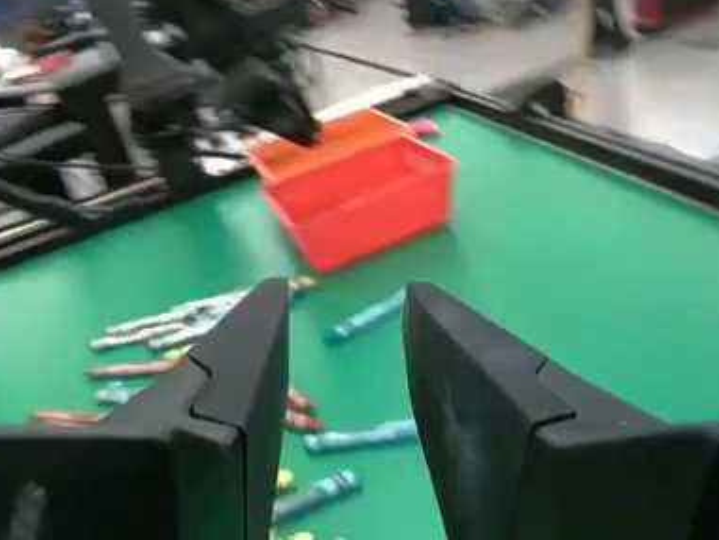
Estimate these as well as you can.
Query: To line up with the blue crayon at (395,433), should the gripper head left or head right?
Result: right
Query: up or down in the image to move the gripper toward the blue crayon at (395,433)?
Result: down
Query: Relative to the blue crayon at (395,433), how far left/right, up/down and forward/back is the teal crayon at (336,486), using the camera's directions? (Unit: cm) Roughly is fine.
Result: left by 4 cm, down by 2 cm, back by 3 cm
